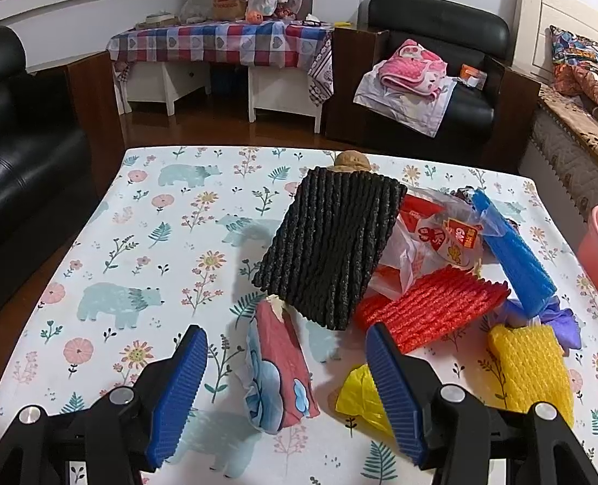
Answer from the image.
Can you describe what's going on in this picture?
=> A two-fingered gripper faces a table in a living room, where colourful ribbed pieces and crumpled packets lie on a patterned cover, with dark armchairs behind.
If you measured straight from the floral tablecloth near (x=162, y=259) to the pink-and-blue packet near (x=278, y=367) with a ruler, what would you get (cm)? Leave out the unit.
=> 13.9
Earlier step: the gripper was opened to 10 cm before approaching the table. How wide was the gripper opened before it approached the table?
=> It was opened to 10 cm.
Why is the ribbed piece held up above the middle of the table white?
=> It's black, not white.
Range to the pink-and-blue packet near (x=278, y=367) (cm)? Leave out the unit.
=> 16.0
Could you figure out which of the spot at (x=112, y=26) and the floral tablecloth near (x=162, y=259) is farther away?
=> spot at (x=112, y=26)
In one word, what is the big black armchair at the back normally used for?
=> Sitting
